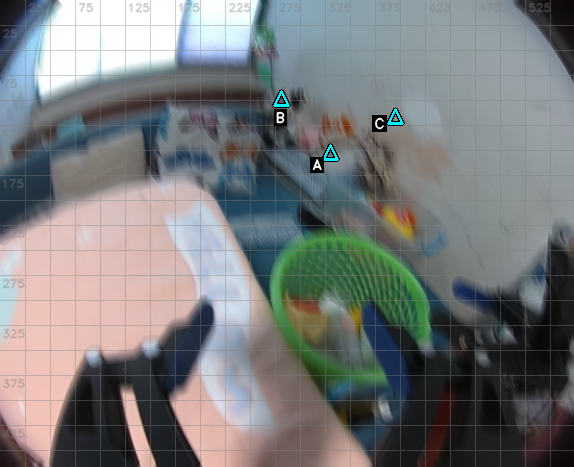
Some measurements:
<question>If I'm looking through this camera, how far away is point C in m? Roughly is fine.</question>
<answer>It's about 0.75 meters away.</answer>
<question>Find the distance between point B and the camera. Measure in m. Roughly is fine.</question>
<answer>I'd estimate 1.18 meters.</answer>
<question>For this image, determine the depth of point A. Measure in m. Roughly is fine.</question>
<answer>That's 0.95 meters.</answer>
